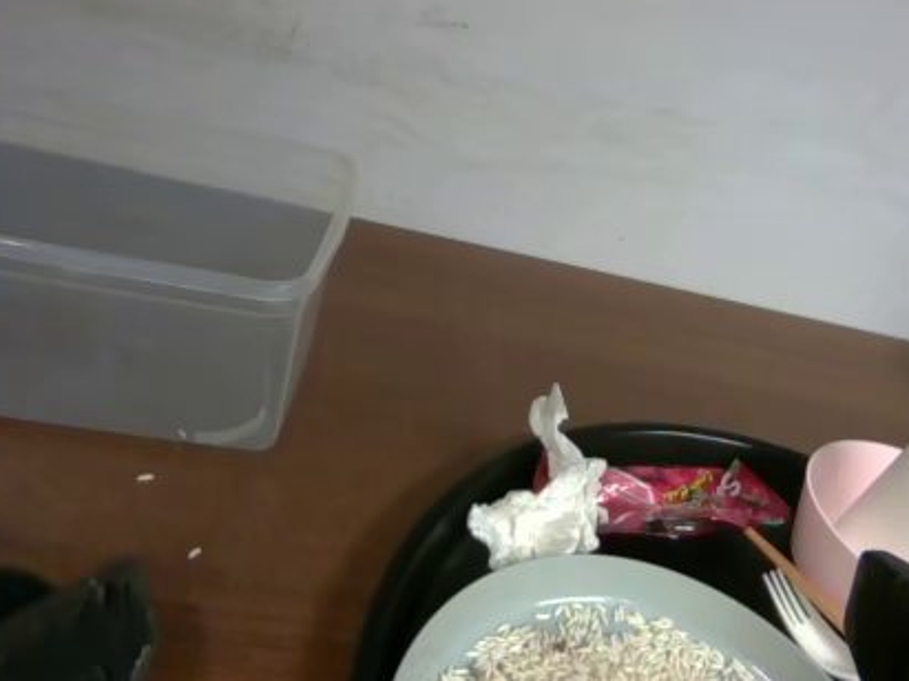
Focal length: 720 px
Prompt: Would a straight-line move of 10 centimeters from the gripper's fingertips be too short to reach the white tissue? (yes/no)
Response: Yes

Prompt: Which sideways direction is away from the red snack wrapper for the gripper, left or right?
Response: left

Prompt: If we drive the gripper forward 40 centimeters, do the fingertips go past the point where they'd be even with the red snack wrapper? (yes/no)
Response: Yes

